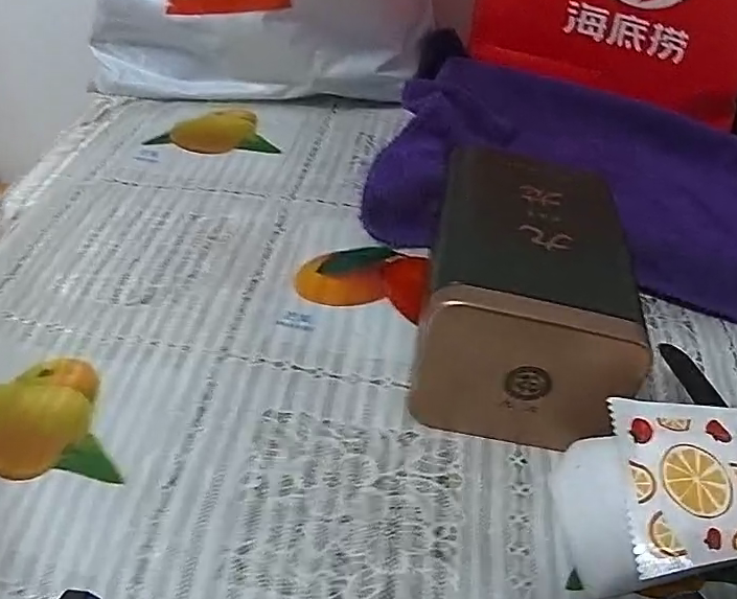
Work out which of point x=554, y=342 and point x=422, y=188 is closer to the camera. It looks like point x=554, y=342 is nearer.
Work out which of point x=170, y=317 and point x=278, y=443 is closer to the camera. It looks like point x=278, y=443 is nearer.
Work out which of point x=514, y=196 and point x=458, y=340 is closer to the camera. It looks like point x=458, y=340 is nearer.
Quick check: how far is point x=430, y=392 from point x=170, y=317 in mm? Just about 123 mm.
